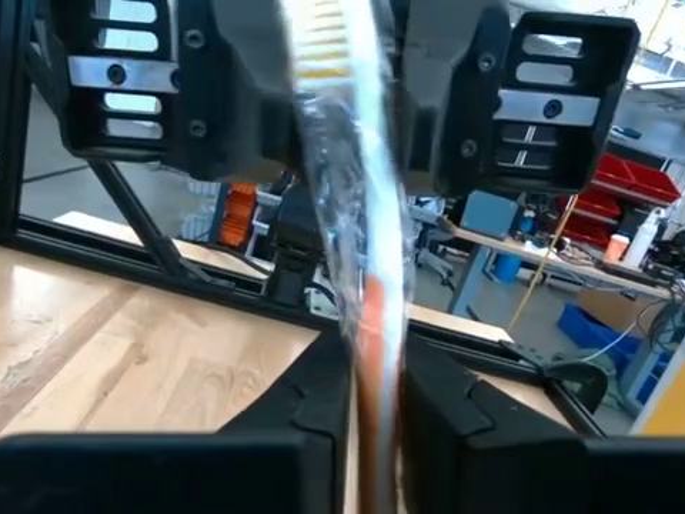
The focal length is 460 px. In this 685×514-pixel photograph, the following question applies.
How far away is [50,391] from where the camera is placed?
0.340 metres

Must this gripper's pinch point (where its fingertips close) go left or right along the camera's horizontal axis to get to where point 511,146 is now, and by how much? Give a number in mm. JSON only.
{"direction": "right", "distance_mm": 53}

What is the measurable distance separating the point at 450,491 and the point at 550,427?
16mm

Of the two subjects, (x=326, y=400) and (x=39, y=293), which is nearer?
(x=326, y=400)

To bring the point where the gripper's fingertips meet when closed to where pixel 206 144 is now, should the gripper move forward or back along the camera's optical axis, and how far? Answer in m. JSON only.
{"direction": "forward", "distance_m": 0.027}

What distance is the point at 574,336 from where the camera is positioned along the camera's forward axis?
10.353ft

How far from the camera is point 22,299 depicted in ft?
1.448

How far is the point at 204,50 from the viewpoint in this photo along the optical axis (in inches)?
5.07

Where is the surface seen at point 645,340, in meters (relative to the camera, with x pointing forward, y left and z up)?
(2.669, -1.703, -0.471)

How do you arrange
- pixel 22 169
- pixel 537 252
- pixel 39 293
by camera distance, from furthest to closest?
1. pixel 537 252
2. pixel 22 169
3. pixel 39 293

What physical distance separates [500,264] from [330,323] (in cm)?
349.4

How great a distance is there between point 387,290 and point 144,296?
0.499 m

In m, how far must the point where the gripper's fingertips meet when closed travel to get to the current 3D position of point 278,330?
0.451

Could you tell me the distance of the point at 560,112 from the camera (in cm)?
15.6

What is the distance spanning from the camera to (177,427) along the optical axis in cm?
34.8

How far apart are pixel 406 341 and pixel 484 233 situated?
2.162m

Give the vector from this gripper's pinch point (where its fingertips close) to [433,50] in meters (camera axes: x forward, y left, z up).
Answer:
(0.012, -0.019, 0.073)

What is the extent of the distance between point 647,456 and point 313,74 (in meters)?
0.090

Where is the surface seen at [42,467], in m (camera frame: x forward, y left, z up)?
(0.034, 0.023, -0.016)

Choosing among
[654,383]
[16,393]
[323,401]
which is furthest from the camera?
[654,383]

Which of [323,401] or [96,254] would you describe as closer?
[323,401]

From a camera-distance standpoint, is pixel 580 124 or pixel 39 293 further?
pixel 39 293

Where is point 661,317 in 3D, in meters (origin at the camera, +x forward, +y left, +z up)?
(2.550, -1.709, -0.327)

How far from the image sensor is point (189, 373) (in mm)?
417

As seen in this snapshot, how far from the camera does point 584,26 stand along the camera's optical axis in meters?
0.146

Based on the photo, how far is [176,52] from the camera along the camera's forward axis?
14.2 centimetres

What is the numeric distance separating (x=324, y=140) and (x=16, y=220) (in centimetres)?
58.6
